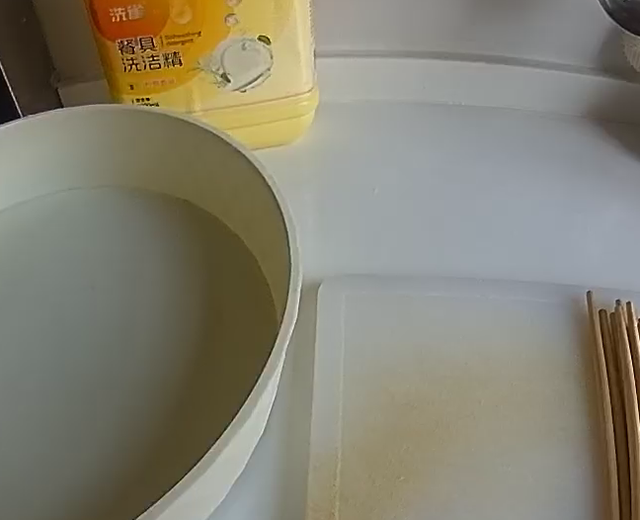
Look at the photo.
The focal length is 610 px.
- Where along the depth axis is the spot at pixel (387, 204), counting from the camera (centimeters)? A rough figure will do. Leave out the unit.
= 39
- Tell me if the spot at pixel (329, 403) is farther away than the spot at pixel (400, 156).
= nope
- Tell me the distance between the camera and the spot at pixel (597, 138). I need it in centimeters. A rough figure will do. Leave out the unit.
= 45
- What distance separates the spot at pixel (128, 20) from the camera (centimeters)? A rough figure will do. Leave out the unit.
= 33
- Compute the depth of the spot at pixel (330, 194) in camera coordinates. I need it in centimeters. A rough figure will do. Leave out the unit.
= 39
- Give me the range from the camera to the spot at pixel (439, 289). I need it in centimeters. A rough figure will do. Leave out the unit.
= 32
